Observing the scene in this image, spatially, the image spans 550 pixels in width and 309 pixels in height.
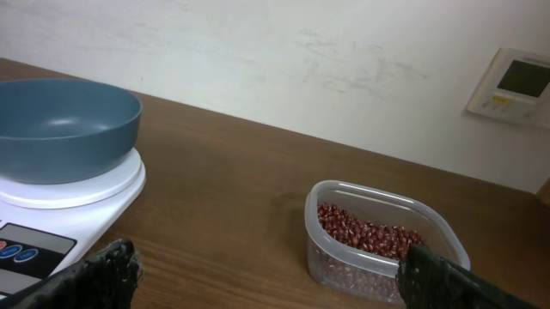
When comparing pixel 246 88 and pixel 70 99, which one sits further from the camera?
pixel 246 88

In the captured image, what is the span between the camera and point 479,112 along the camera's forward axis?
1.831 ft

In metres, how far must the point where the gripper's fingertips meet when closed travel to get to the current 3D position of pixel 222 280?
0.21

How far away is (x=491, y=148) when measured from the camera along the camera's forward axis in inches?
23.35

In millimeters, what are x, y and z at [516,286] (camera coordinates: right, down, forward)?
(314, 171, 357)

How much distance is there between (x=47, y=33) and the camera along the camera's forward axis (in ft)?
1.98

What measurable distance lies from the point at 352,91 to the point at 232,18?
28.1 cm

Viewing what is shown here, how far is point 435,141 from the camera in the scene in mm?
601

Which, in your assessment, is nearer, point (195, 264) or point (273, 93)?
point (195, 264)

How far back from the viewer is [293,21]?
53.1cm

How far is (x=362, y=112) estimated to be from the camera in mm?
594

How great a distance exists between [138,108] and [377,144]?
49.0 cm

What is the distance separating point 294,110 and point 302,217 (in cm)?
29.1

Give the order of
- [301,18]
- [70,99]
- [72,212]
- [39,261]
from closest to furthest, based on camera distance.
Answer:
[39,261], [72,212], [70,99], [301,18]

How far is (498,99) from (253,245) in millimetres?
554

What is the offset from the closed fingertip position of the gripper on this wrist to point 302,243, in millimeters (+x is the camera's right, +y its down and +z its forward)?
(36, 75, 247)

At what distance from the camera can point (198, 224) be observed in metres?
0.33

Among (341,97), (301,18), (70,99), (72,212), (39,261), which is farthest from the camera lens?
(341,97)

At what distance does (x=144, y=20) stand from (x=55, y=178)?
1.383ft

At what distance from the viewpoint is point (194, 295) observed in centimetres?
25.6

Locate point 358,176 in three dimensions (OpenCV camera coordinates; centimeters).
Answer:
(16.1, 4.2, 51.9)

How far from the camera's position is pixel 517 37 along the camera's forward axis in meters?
0.50

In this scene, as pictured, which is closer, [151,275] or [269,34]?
[151,275]

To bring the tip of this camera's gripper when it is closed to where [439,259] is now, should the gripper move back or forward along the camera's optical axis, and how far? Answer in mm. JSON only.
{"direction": "back", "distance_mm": 17}

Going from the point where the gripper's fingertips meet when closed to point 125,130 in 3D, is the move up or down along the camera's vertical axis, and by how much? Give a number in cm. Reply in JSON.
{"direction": "up", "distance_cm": 6.0}

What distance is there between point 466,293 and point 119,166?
1.133 feet

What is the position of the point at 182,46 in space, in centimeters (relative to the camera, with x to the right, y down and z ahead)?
(-18.7, -22.3, 58.0)
